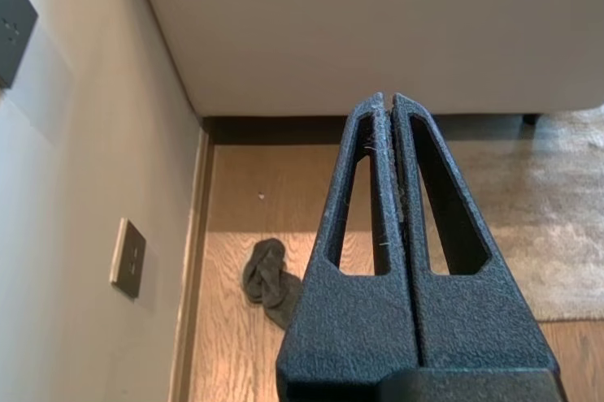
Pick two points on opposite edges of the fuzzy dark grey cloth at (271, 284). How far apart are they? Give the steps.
Actual span ≈ 9.8 cm
Opposite edges: (247, 297), (292, 274)
Span in pixels = √((292 − 247)² + (297 − 274)²) = 51 px
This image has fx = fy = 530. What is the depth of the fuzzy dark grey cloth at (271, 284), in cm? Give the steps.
Distance = focal length × actual span / span in pixels = 530 × 9.8 / 51 = 101.8 cm
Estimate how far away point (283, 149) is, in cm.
121.6
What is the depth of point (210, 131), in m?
1.184
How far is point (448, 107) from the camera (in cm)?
107.1
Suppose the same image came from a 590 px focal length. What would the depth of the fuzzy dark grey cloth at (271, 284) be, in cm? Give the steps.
Distance = focal length × actual span / span in pixels = 590 × 9.8 / 51 = 113.4 cm
